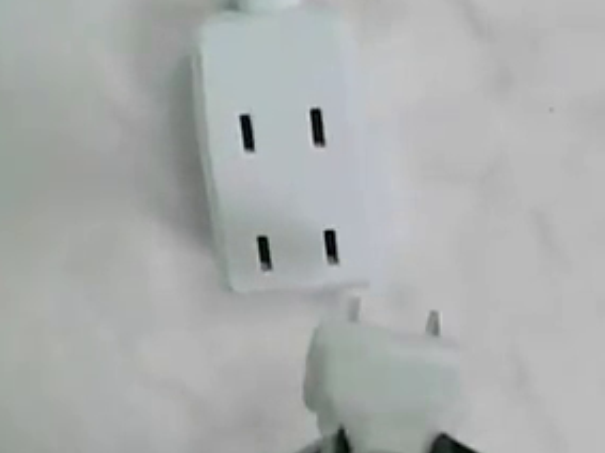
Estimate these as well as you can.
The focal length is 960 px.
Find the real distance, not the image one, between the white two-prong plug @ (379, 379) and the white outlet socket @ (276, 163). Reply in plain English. Roughly 6.8 cm.
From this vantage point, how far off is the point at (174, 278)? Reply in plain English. The camera is 20.2 cm from the point at (174, 278).
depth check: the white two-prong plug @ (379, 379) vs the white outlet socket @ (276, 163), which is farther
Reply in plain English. My answer is the white outlet socket.
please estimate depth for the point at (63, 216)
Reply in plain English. Around 19.9 cm.
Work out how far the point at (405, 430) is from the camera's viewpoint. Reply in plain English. Maybe 12.6 cm.
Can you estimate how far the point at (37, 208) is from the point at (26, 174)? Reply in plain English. Somewhere around 0.7 cm.
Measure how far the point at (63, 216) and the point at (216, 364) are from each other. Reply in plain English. Straight line: 4.3 cm.
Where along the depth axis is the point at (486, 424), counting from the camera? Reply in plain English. That's 20.7 cm.
